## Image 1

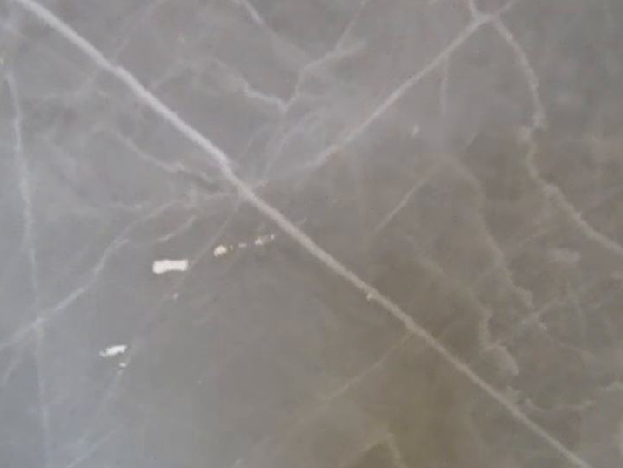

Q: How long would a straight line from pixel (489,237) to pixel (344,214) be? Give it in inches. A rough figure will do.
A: Roughly 1 in.
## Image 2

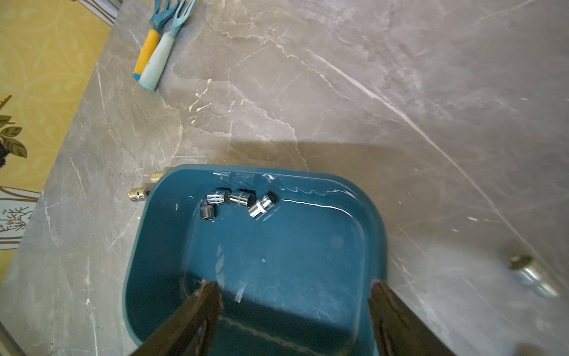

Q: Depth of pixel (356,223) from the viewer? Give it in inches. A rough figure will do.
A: Roughly 8 in.
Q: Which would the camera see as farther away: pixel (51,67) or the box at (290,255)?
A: Pixel (51,67).
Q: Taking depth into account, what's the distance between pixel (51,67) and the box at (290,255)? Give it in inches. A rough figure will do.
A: Roughly 24 in.
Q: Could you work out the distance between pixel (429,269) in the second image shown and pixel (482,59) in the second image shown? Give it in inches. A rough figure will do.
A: Roughly 8 in.
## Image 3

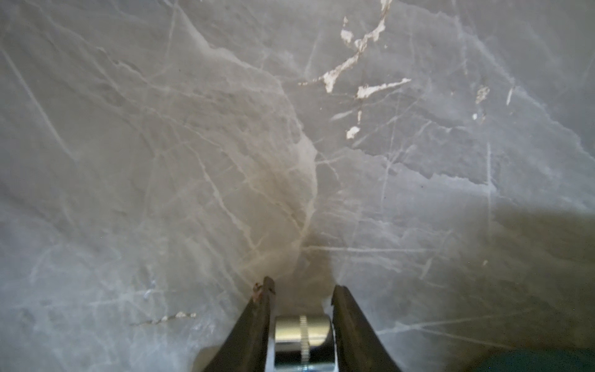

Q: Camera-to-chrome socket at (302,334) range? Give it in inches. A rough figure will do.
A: Roughly 3 in.
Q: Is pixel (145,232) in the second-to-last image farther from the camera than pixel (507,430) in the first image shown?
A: Yes.
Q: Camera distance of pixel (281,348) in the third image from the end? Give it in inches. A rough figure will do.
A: Roughly 4 in.
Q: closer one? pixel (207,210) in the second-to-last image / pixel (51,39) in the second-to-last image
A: Pixel (207,210) in the second-to-last image.
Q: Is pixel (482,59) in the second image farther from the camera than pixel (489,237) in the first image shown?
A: Yes.
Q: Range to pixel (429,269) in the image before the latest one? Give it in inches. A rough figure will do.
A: Roughly 7 in.
